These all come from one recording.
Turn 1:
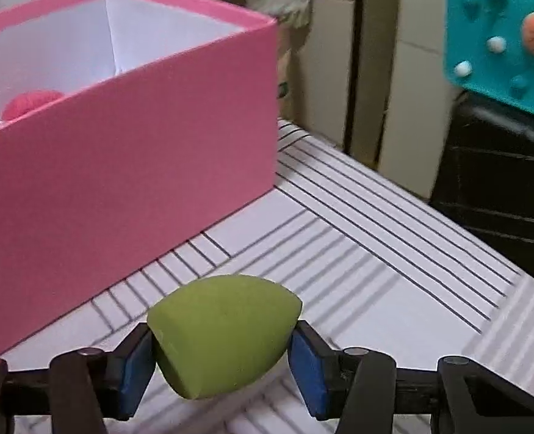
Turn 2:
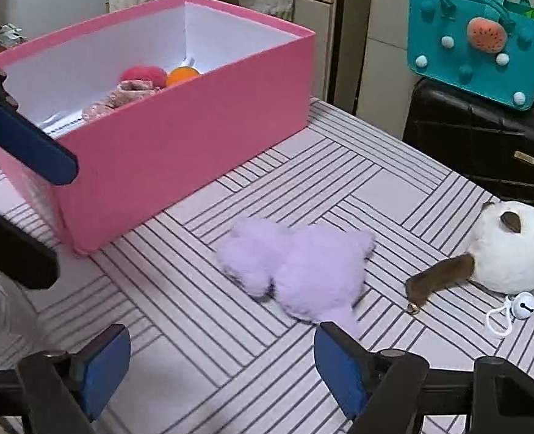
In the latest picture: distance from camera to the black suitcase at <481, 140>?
87.8 cm.
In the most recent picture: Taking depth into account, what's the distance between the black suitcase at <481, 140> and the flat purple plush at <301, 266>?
75.0 cm.
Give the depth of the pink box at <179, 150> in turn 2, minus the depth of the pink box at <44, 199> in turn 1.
18.2 cm.
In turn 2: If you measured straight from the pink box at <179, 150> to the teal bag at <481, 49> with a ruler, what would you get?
72.0 cm.
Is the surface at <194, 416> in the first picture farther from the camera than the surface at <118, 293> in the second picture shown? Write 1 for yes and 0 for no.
0
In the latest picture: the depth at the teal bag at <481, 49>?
79.0 cm.
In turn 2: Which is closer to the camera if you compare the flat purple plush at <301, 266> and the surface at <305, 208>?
The flat purple plush at <301, 266>.
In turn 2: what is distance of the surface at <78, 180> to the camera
29.1 cm.
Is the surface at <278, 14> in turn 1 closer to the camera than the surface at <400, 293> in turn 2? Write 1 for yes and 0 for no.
0
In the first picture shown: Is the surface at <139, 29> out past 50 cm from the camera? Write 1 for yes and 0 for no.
0
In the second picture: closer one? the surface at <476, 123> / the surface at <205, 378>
The surface at <205, 378>.
